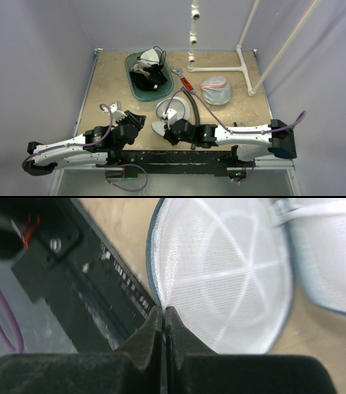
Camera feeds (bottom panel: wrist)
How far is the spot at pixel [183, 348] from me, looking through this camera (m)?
0.083 m.
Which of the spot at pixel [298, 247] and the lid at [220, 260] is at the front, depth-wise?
The lid at [220, 260].
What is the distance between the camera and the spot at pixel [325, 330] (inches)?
9.1 in.
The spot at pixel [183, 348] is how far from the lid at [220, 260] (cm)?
10.5 cm.
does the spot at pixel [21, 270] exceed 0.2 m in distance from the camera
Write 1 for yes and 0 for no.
1
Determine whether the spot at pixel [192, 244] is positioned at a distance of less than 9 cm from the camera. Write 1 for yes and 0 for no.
0
